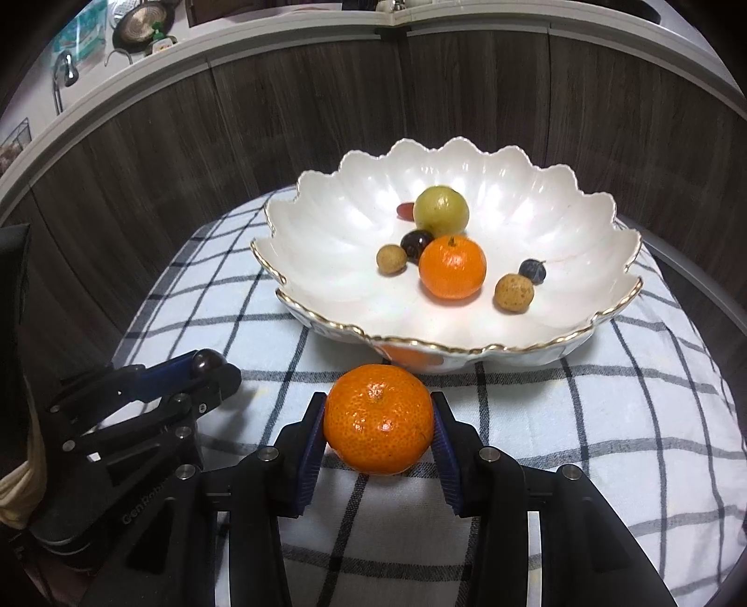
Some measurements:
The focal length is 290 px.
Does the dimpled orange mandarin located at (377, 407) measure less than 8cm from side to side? Yes
